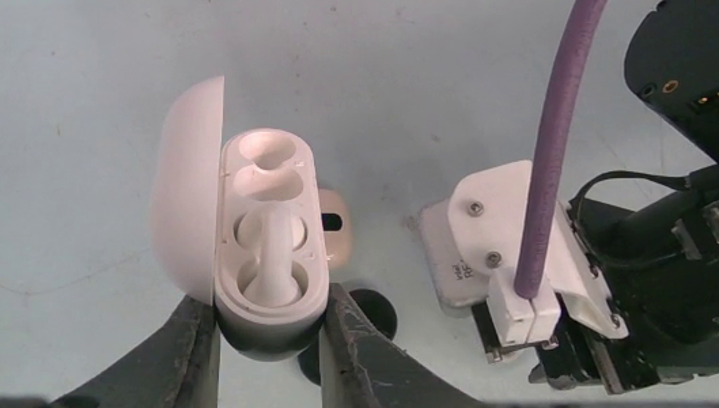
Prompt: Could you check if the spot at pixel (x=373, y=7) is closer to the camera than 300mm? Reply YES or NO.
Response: NO

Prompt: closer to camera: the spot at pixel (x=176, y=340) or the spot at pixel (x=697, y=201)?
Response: spot at pixel (x=176, y=340)

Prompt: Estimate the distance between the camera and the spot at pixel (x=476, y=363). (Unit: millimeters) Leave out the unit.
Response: 368

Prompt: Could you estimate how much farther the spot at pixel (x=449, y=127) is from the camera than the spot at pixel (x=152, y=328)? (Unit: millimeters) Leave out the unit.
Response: 100

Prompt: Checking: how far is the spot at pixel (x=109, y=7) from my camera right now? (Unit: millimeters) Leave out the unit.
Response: 435

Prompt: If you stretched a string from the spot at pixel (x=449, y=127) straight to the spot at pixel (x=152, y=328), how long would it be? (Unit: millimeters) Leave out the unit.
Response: 251

